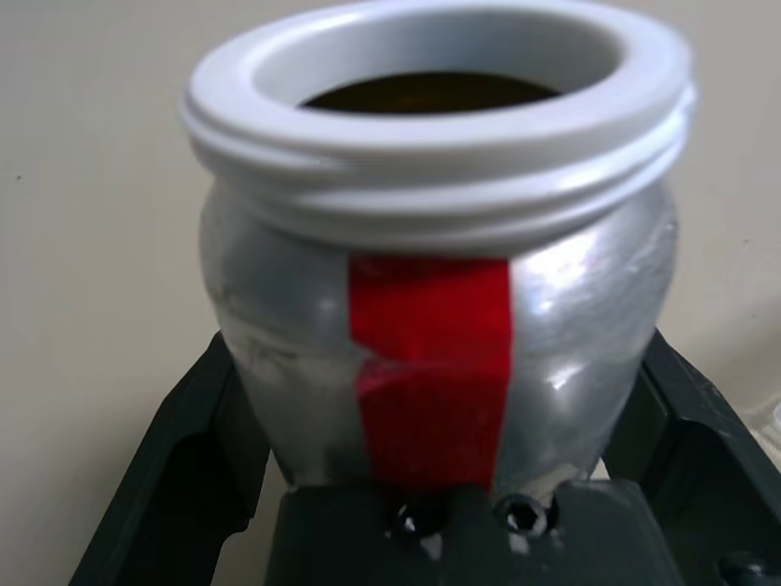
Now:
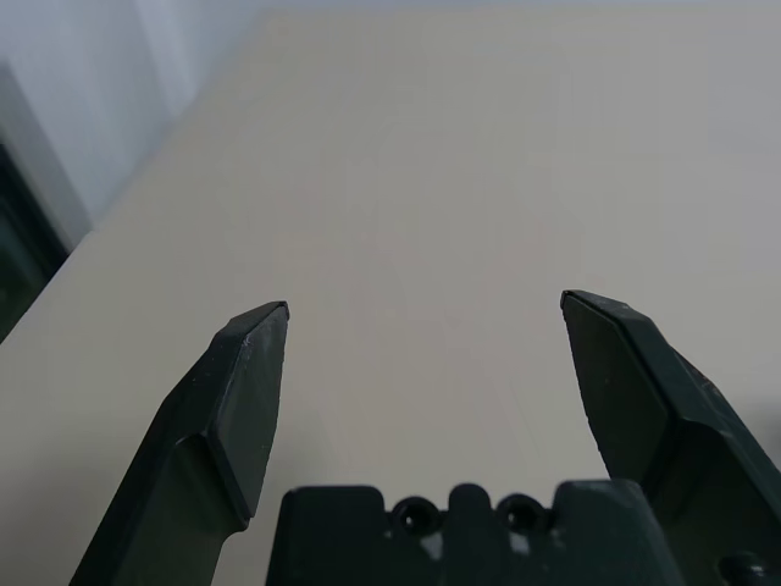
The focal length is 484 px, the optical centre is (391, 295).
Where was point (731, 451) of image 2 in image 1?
on the gripper
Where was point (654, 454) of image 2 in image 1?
on the gripper
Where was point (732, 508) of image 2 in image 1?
on the gripper
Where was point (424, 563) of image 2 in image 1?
on the gripper
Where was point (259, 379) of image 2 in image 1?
on the gripper
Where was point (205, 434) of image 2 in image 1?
on the gripper
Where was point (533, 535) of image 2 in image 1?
on the gripper
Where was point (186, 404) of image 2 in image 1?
on the gripper
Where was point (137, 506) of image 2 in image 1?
on the gripper
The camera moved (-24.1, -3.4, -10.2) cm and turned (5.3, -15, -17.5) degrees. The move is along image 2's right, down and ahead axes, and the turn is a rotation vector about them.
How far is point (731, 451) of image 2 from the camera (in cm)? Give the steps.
Same point in image 1: it moves with the camera, so can't triangulate
Depth ≈ 7.2 cm
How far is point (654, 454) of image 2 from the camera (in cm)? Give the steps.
Same point in image 1: it moves with the camera, so can't triangulate
Depth ≈ 8.3 cm
